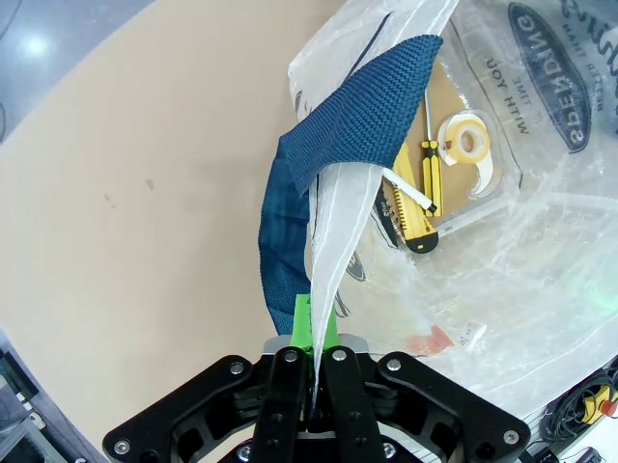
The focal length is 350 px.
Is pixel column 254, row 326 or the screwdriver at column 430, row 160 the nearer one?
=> It looks like the screwdriver at column 430, row 160 is nearer.
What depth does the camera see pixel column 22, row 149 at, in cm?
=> Estimated at 33.9 cm.
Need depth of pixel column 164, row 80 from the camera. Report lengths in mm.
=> Depth: 336 mm.
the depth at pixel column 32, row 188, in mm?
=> It's 348 mm away.
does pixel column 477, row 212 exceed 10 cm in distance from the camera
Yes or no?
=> yes
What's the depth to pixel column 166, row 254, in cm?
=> Depth: 37.0 cm.
